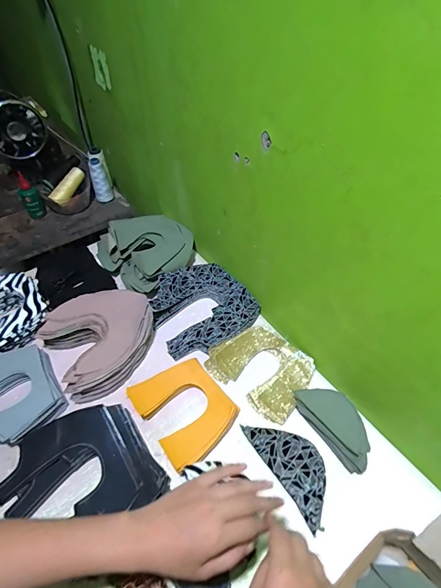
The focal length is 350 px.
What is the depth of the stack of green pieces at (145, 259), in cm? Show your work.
Opposite edges: (97, 254), (193, 254)
Real span ≈ 20.9 cm
Span in the image = 193 - 97 = 96 px
Depth = focal length · real span / span in the image = 350 · 20.9 / 96 = 76.2 cm
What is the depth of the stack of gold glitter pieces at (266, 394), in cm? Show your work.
Opposite edges: (210, 349), (294, 409)
Real span ≈ 18.0 cm
Span in the image = √((294 - 210)² + (409 - 349)²) = 103 px
Depth = focal length · real span / span in the image = 350 · 18.0 / 103 = 61.2 cm
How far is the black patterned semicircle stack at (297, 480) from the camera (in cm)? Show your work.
Opposite edges: (241, 426), (316, 533)
Real span ≈ 18.8 cm
Span in the image = √((316 - 241)² + (533 - 426)²) = 131 px
Depth = focal length · real span / span in the image = 350 · 18.8 / 131 = 50.2 cm
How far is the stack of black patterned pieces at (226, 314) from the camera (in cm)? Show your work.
Opposite edges: (155, 327), (242, 284)
Real span ≈ 18.8 cm
Span in the image = √((242 - 155)² + (327 - 284)²) = 97 px
Depth = focal length · real span / span in the image = 350 · 18.8 / 97 = 67.8 cm
